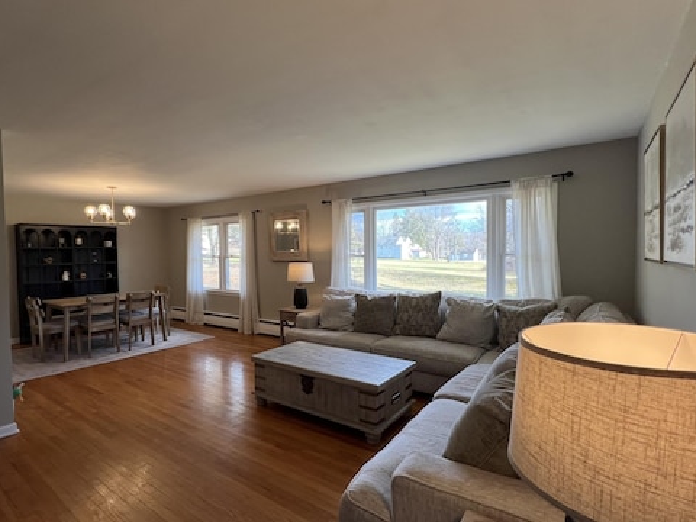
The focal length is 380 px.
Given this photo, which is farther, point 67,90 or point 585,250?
point 585,250

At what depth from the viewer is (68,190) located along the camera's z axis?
5088 mm

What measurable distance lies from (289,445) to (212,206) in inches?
201

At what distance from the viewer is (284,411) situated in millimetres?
3235

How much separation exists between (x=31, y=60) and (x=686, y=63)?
2.88 meters

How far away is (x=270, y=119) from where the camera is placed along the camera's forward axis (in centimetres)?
264

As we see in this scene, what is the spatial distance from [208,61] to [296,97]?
0.62 meters

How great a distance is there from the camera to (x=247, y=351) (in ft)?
16.7

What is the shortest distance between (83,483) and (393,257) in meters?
3.79

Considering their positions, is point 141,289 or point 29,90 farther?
point 141,289

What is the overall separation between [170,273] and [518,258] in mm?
6446

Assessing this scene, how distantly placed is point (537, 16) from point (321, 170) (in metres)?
2.98

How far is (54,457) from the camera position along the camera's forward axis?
2.36 meters

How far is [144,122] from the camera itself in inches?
101

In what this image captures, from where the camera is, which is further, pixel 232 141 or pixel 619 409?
pixel 232 141

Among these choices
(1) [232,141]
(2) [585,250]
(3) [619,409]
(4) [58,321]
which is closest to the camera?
(3) [619,409]

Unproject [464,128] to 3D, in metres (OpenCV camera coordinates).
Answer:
(0.87, -1.02, 3.05)

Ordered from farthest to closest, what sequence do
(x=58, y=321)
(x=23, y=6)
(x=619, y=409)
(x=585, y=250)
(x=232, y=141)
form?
(x=58, y=321), (x=585, y=250), (x=232, y=141), (x=23, y=6), (x=619, y=409)

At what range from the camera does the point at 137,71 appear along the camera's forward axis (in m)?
1.85

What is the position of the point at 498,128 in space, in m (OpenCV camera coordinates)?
(1.14, -1.03, 3.10)

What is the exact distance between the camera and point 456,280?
4510mm

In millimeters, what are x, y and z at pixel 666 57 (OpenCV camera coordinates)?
(1541, -1001, 2059)

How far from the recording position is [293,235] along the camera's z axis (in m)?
5.70
